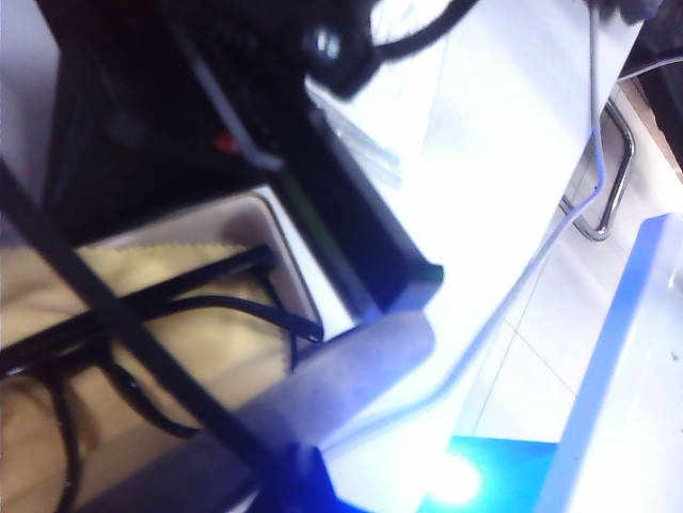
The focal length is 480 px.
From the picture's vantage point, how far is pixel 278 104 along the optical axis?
0.100m

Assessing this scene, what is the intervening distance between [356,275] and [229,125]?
41 millimetres

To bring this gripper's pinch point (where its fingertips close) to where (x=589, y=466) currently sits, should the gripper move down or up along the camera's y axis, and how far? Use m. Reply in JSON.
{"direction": "down", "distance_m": 0.092}

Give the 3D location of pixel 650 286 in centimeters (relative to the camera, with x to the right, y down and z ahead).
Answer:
(22.8, 2.2, 37.0)

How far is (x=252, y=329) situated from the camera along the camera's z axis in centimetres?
18.2

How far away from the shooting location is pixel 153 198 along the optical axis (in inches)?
5.51

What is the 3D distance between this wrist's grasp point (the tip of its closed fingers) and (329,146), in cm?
6.1

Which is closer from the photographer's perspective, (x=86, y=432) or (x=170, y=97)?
(x=170, y=97)

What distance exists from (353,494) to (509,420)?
126.8 cm

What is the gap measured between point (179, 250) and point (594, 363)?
302mm

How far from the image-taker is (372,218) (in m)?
0.095

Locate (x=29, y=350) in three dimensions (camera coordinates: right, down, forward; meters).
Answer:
(-0.095, 0.027, 0.144)

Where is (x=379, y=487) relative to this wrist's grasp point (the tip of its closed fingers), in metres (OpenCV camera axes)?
(0.022, 0.063, 0.119)

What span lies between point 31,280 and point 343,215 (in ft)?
0.355

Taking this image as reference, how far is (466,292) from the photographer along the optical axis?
0.262 meters

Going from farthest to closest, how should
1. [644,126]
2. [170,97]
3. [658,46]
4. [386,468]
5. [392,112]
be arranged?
[644,126] > [658,46] > [392,112] > [386,468] > [170,97]

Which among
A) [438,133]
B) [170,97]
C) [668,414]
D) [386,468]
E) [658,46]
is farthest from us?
[658,46]

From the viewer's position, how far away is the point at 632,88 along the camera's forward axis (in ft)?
6.017

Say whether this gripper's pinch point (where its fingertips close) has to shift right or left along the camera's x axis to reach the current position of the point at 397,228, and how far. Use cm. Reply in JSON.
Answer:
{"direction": "right", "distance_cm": 1.8}

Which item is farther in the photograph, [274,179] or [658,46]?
[658,46]

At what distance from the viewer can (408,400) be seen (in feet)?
0.752

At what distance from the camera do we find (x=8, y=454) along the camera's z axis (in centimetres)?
14.2

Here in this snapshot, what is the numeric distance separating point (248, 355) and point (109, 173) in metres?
0.083

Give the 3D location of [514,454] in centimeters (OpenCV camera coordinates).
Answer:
(14.9, 17.9, 44.3)

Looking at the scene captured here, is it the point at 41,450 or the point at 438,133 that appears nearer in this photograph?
the point at 41,450

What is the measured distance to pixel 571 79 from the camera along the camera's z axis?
0.352 metres

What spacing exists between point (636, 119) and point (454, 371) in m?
2.062
